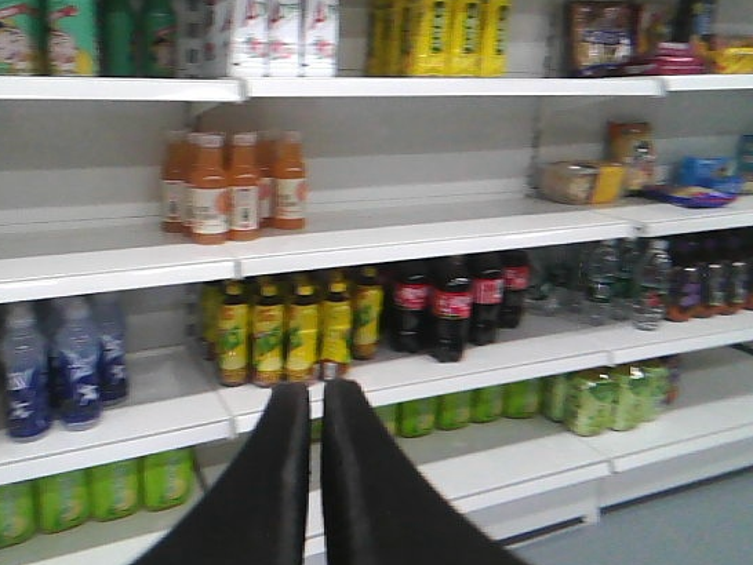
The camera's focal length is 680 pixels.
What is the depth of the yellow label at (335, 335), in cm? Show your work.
Actual size ≈ 12.1 cm
Endpoints: (335, 361), (337, 302)
Apparent size = √((337 − 335)² + (361 − 302)²) = 59 px
Distance = focal length × actual size / apparent size = 680 × 12.1 / 59 = 139.5 cm
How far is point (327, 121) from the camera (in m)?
1.441
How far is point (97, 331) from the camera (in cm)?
118.5
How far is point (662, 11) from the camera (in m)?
1.648
